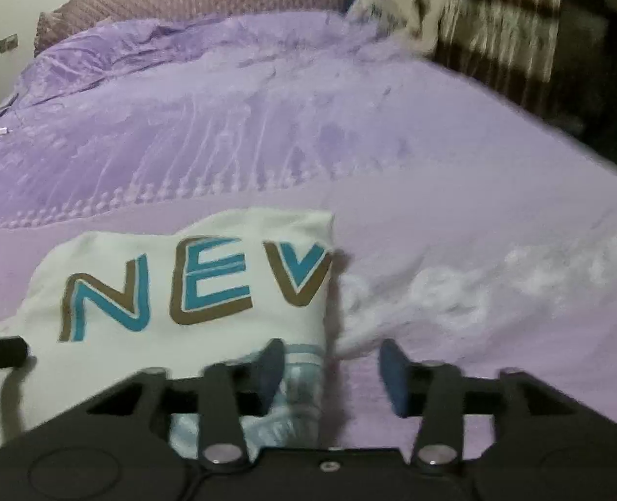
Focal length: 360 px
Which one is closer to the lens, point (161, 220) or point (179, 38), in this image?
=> point (161, 220)
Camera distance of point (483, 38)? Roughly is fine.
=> 1.25 m
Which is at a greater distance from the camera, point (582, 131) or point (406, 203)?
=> point (582, 131)
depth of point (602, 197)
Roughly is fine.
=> 0.42 m
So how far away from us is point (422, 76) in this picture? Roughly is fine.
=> 0.96 m
